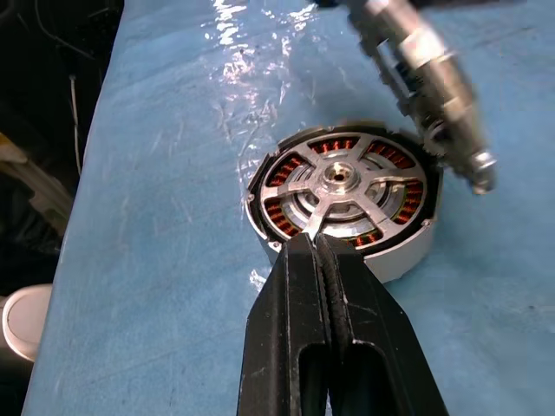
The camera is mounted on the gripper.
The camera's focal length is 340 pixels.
- estimated 3D distance, the surface at x=269, y=332 to the silver spoked rotor seen at x=338, y=184: 11 centimeters
- closer to viewer the surface at x=296, y=138 vs the silver spoked rotor seen at x=338, y=184: The silver spoked rotor seen at x=338, y=184
- the surface at x=342, y=95 to the surface at x=96, y=188 dist: 21 centimeters
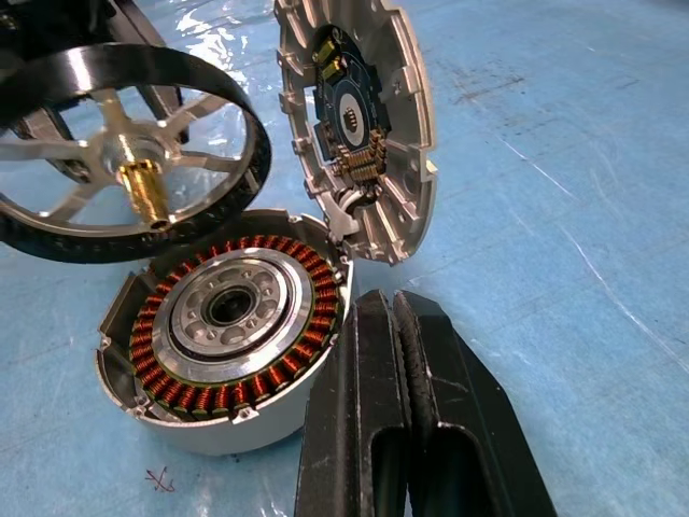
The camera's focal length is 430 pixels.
- estimated 3D distance, the motor housing seen at x=221, y=346 to the surface at x=107, y=67: 8 centimeters
- closer to viewer the lid seen at x=361, y=129 vs the surface at x=79, y=310: The lid seen at x=361, y=129
- the lid seen at x=361, y=129 to the surface at x=169, y=70 dist: 5 centimeters
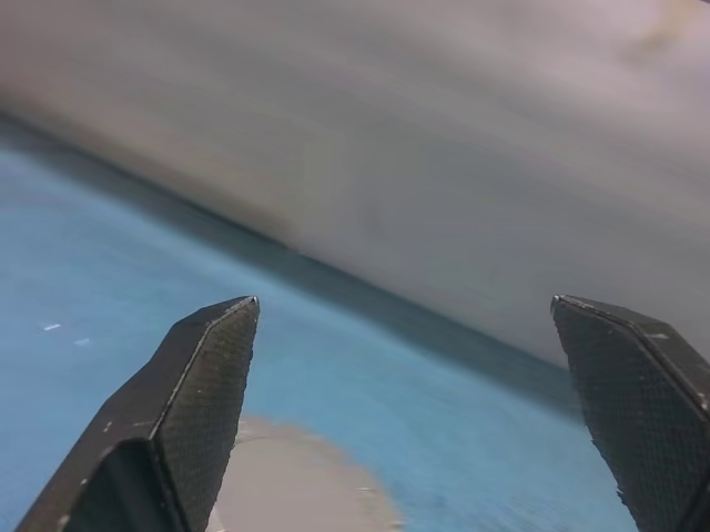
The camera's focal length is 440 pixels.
- estimated 3D distance, the surface at x=154, y=376 to the surface at x=385, y=390: 30 centimeters
- closer to viewer the surface at x=385, y=390 vs the surface at x=129, y=388: The surface at x=129, y=388
- the surface at x=618, y=385 to the surface at x=660, y=338 dist: 1 centimeter
